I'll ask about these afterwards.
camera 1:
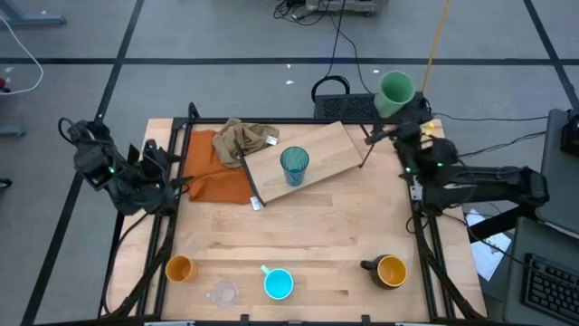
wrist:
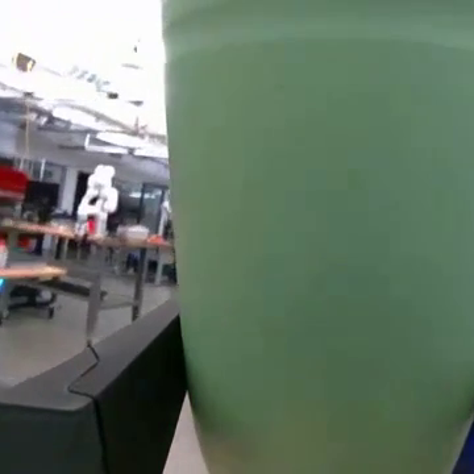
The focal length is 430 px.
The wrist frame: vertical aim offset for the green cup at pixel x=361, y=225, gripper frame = 1.4in up
